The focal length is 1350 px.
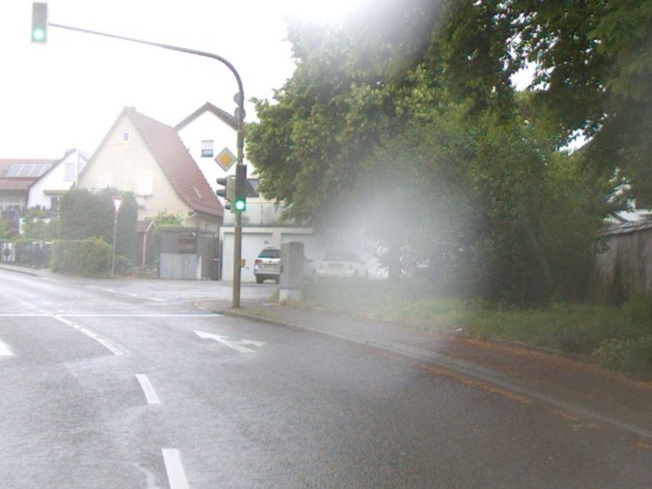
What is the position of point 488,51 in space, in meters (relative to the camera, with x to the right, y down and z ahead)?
(2.85, -3.23, 23.64)

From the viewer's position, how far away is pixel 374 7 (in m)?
20.1

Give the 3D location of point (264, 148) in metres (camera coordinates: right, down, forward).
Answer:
(-1.71, -2.56, 37.86)

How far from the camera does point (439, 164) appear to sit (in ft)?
87.5

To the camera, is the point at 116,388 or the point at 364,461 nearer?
the point at 364,461

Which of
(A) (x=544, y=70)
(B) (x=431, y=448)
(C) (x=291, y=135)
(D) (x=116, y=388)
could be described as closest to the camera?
(B) (x=431, y=448)

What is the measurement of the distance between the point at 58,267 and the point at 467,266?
3522 centimetres

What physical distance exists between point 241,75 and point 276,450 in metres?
23.4

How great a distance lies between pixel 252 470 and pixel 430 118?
26.3m

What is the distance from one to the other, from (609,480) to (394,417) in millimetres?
3430

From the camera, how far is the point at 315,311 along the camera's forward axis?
28.0 meters

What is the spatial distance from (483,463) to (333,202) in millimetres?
26032

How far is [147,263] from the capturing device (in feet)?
204

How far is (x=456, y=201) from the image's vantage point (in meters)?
26.8

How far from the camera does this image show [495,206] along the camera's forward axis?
82.3 feet

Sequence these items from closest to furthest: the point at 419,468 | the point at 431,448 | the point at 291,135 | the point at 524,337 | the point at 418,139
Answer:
the point at 419,468, the point at 431,448, the point at 524,337, the point at 418,139, the point at 291,135

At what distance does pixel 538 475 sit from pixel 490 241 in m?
16.6

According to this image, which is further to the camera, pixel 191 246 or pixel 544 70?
pixel 191 246

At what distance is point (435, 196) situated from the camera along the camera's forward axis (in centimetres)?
2627

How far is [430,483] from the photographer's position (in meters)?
8.78

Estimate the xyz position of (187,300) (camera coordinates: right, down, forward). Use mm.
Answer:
(-3480, 1343, 34110)

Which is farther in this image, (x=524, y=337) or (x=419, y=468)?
(x=524, y=337)

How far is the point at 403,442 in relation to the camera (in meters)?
10.4
